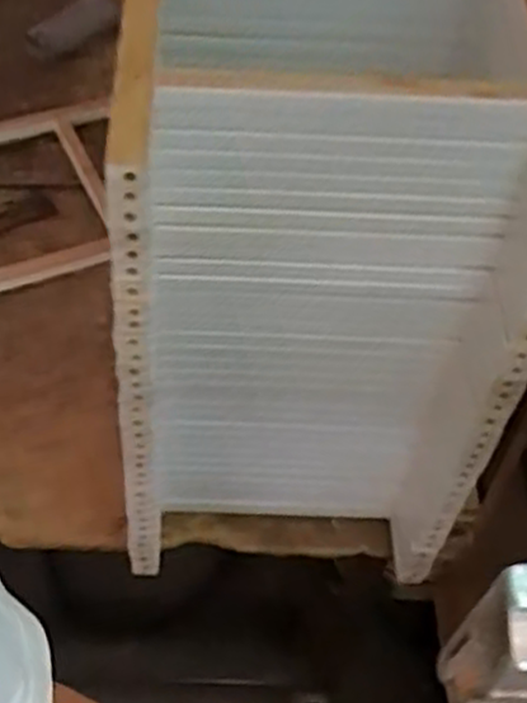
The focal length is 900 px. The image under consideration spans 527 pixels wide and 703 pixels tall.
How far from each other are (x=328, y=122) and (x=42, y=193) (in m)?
0.81

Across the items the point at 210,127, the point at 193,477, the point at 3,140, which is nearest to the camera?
the point at 210,127

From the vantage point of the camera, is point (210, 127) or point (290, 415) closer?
point (210, 127)

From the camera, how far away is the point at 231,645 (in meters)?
1.50

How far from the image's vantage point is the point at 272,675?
1.42 metres

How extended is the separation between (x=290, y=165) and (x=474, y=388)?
0.21 m

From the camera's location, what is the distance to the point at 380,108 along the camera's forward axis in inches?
22.47

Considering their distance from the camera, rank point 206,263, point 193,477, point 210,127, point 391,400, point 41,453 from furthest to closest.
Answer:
point 41,453, point 193,477, point 391,400, point 206,263, point 210,127

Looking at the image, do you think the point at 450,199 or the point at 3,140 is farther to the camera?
the point at 3,140

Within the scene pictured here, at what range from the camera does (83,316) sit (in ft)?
3.65

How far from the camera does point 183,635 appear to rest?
152.5 centimetres

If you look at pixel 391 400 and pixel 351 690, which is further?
pixel 351 690

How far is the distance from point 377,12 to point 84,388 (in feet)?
1.76

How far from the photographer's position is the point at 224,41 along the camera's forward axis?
0.81 m

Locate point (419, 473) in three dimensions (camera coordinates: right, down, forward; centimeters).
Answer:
(14.9, 11.9, 87.2)

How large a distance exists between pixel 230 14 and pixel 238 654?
1.04m

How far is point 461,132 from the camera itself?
58.1 centimetres

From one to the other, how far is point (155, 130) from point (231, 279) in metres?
0.14

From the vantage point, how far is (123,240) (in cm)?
53.1

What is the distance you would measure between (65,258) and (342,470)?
1.690 ft

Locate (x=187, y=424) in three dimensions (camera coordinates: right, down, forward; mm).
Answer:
(-70, 67, 812)

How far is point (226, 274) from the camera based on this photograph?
66.3 centimetres

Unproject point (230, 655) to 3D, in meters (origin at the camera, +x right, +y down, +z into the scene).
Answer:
(-0.055, 0.508, 1.466)
